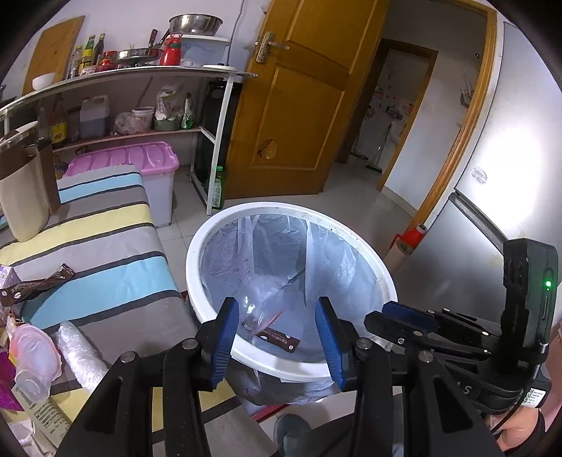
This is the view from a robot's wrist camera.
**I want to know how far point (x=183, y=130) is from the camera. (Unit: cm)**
Approximately 92.4 centimeters.

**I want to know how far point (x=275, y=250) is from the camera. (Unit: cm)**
Approximately 35.2 centimeters.

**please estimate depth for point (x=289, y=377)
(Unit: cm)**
Approximately 13.8 centimeters.

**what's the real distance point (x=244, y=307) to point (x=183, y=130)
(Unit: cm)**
Approximately 101.0 centimeters.

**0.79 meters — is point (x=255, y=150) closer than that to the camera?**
No.

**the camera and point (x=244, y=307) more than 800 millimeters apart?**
No.

